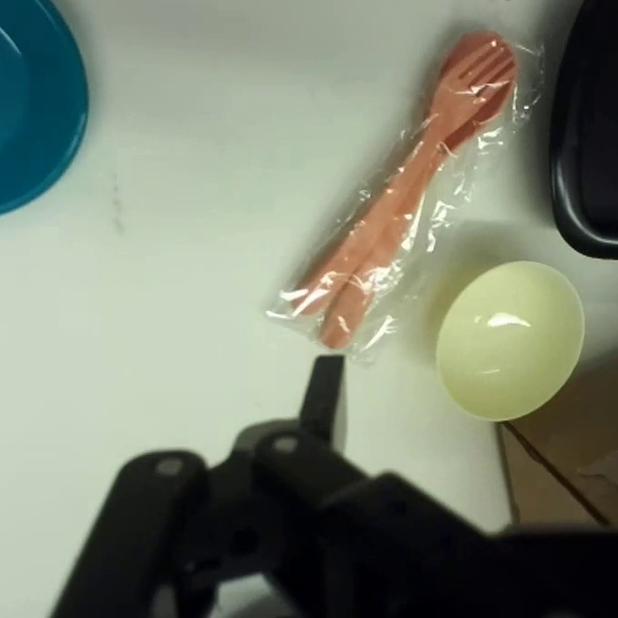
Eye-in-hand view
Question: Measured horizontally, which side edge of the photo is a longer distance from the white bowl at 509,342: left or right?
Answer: left

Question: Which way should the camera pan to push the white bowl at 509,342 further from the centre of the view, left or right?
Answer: left

